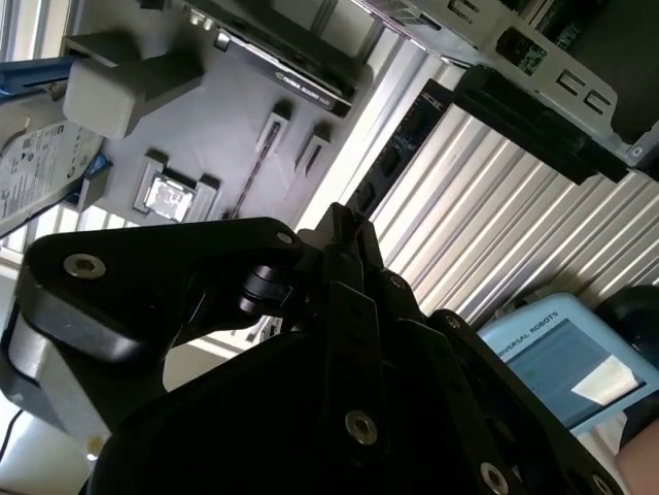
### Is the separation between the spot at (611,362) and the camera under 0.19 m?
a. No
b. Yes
a

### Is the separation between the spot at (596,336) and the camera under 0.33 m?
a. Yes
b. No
b

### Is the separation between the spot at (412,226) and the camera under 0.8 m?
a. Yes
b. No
a

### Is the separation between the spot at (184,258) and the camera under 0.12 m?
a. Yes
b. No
a

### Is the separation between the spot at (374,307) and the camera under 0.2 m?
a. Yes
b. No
a

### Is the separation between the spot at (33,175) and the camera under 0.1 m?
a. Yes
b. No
b

